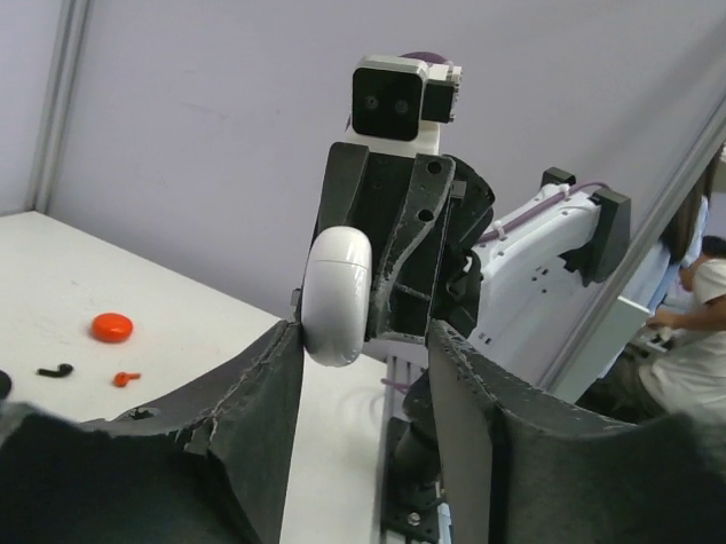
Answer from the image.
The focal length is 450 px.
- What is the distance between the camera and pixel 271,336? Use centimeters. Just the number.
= 12.4
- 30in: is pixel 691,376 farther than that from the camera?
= yes
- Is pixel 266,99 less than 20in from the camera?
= no
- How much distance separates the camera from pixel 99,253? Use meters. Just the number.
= 0.763
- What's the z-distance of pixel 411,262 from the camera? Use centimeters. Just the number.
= 23.6
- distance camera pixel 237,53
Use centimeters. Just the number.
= 75.1
